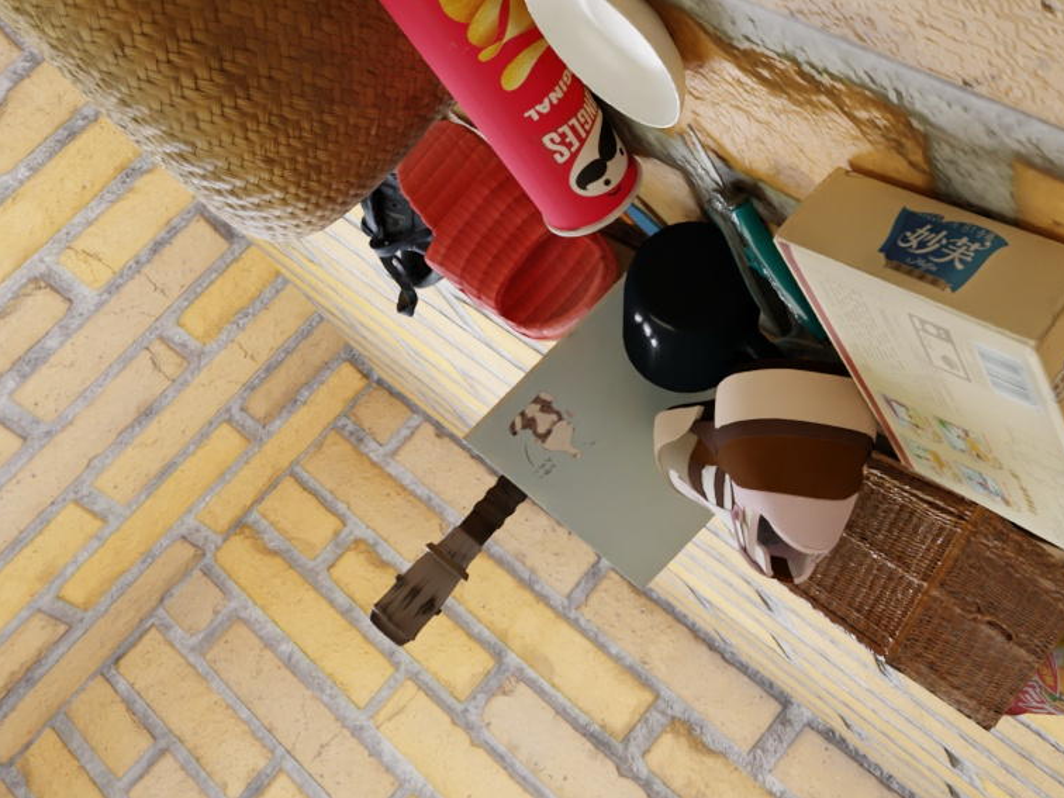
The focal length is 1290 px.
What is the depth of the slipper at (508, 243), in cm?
94.1
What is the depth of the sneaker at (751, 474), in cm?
82.6
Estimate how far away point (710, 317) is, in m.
0.77
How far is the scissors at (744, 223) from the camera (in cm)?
73.7
